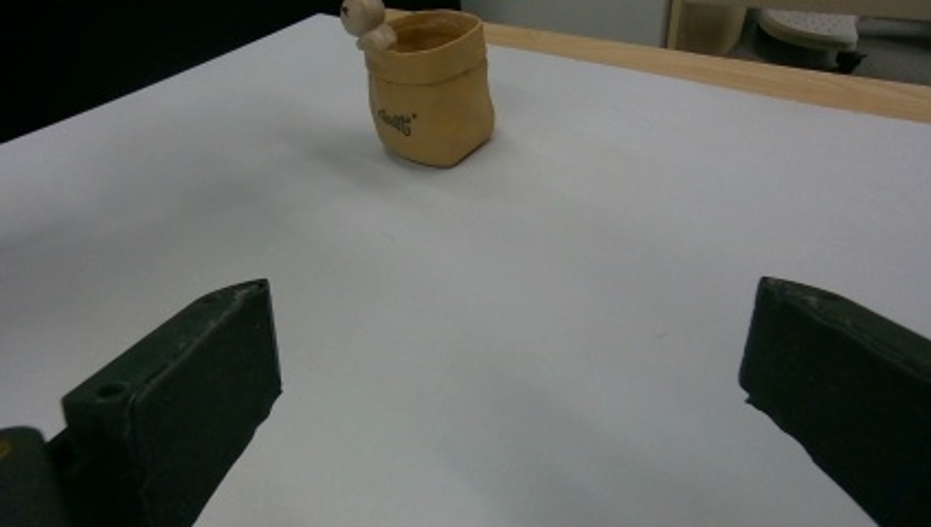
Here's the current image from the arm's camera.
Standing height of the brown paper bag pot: 76 millimeters
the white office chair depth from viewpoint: 1471 millimeters
